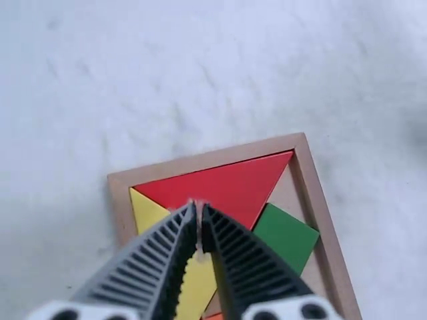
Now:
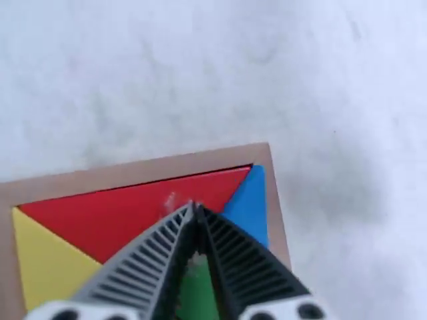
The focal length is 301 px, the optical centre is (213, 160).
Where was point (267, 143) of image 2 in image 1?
[303, 133]
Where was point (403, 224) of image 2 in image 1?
[423, 192]
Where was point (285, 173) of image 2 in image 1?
[319, 157]
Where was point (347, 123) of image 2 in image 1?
[364, 115]
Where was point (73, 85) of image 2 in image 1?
[159, 103]
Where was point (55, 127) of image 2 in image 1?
[150, 132]
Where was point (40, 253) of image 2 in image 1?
[150, 218]
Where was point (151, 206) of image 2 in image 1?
[223, 183]
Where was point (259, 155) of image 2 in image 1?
[298, 142]
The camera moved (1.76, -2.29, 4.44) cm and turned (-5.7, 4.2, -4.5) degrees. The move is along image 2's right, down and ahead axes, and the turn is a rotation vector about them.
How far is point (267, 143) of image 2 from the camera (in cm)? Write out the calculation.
In image 1: (303, 133)
Lens distortion: small
Corrected for the turn = (303, 133) rotated by (5.7, -4.2, 4.5) degrees = (283, 110)
Disparity in y = 110 - 143 = -33 px
Pixels from centre = 110 - 160 = -50 px
Depth = (focal length × move down - pixels from centre × move ahead) / disparity = (301 × (-2.29) - (-50) × 4.44) / (-33) = (-689.29 - (-222)) / (-33) = -467.29 / (-33) = 14.2 cm
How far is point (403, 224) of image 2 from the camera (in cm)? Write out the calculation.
In image 1: (423, 192)
Lens distortion: small
Corrected for the turn = (423, 192) rotated by (5.7, -4.2, 4.5) degrees = (388, 176)
Disparity in y = 176 - 224 = -48 px
Pixels from centre = 176 - 160 = 16 px
Depth = (focal length × move down - pixels from centre × move ahead) / disparity = (301 × (-2.29) - 16 × 4.44) / (-48) = (-689.29 - 71.04) / (-48) = -760.33 / (-48) = 15.8 cm
